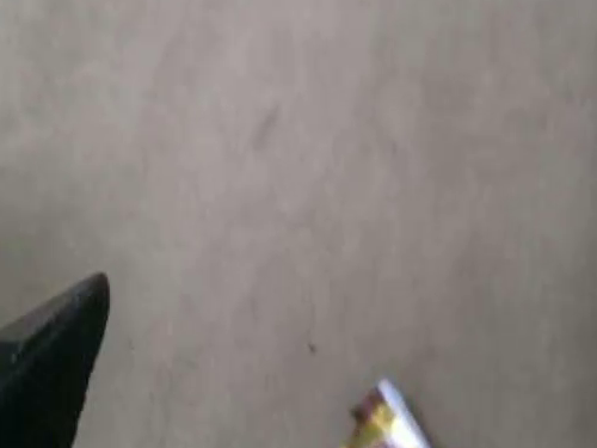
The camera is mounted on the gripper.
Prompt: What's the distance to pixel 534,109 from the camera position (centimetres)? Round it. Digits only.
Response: 32

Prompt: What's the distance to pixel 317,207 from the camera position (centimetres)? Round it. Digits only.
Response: 32

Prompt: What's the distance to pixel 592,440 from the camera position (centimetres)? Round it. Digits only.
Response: 25

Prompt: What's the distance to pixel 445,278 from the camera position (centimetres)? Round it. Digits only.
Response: 29

